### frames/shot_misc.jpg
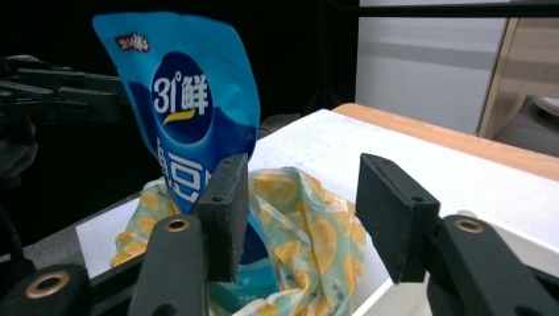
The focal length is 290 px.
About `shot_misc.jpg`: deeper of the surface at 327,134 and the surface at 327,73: The surface at 327,73.
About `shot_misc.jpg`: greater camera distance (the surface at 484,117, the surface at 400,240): The surface at 484,117.
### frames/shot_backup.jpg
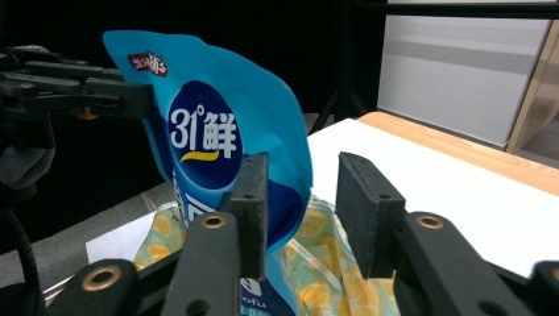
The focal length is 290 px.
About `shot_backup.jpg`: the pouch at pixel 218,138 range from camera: 16.1 centimeters.
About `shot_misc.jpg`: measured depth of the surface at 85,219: 126.9 centimeters.
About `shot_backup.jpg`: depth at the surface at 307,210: 27.3 centimeters.
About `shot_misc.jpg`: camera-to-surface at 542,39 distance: 107.1 centimeters.
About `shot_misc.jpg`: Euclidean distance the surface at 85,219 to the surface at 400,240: 151.5 centimeters.
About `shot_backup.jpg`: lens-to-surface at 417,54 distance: 143.5 centimeters.
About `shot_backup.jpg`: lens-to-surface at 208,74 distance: 14.9 centimeters.
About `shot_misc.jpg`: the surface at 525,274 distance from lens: 5.1 centimeters.
